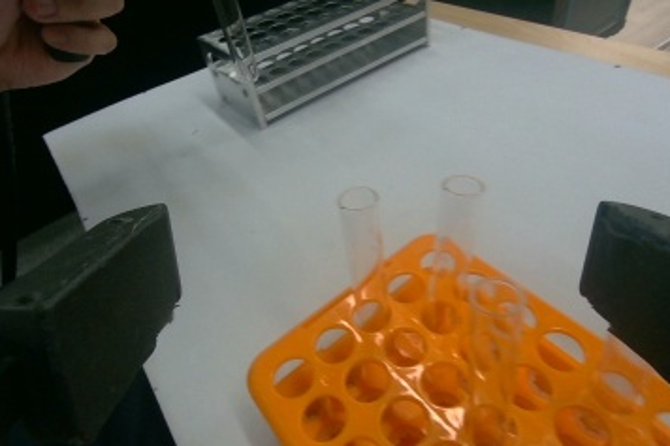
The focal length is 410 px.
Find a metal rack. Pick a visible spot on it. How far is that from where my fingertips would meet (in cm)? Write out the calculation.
Where the fingertips would meet: at (381, 243), depth ≈ 11.2 cm
Metal rack: at (285, 55), depth ≈ 39.2 cm
Forward = object depth - fingertip depth = 39.2 - 11.2 = 28.0 cm
Right of the fingertips ≈ -7.0 cm
Down from the fingertips ≈ -16.4 cm
Straight-line distance = sqrt(forward^2 + right^2 + down^2) = sqrt(28.0^2 + (-7.0)^2 + (-16.4)^2) = 33.2 cm
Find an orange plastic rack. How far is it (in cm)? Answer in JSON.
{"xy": [356, 382], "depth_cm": 17.3}
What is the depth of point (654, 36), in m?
1.925
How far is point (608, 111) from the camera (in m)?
0.359
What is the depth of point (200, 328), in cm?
25.7
